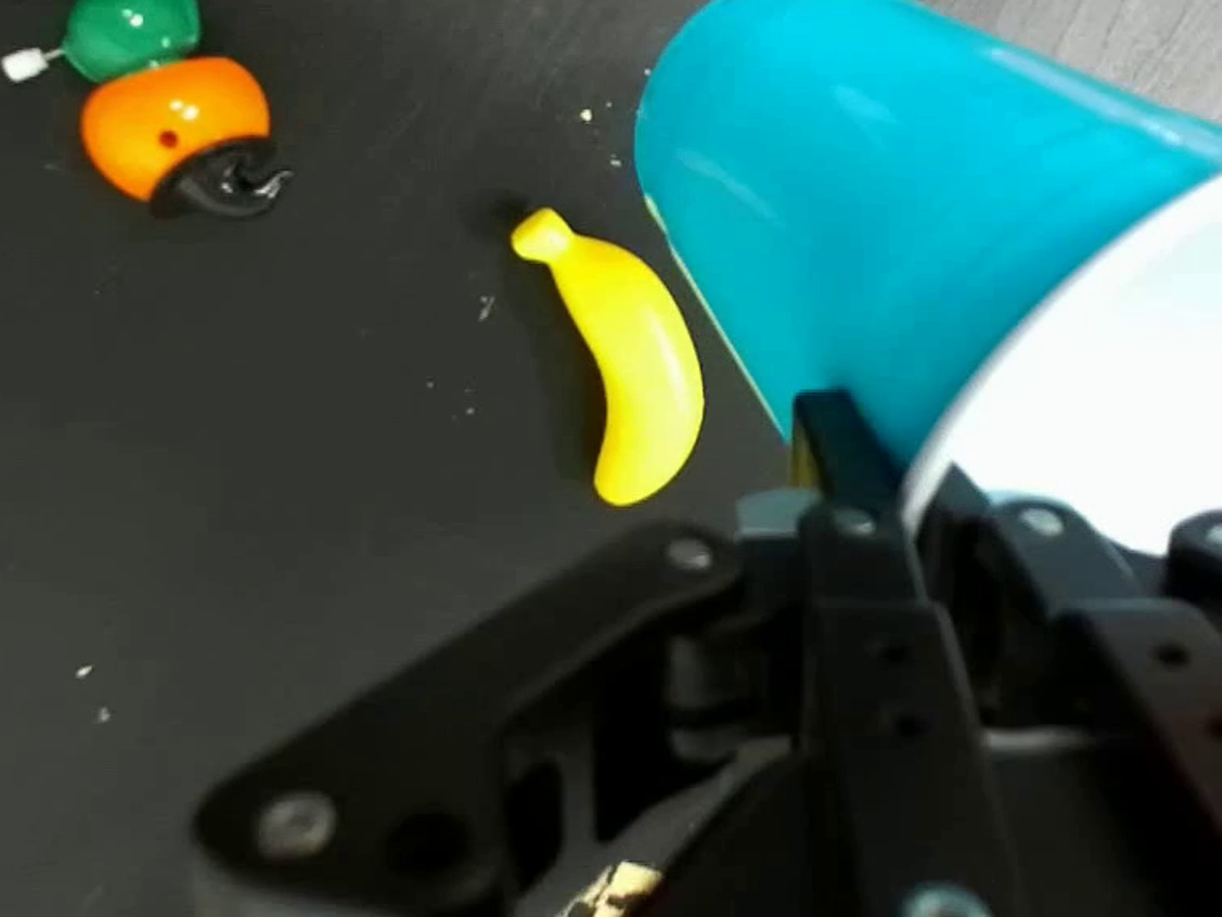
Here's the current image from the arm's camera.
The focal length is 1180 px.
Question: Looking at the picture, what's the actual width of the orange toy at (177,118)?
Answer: Approx. 0.039 m

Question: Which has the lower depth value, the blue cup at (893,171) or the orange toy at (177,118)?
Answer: The blue cup

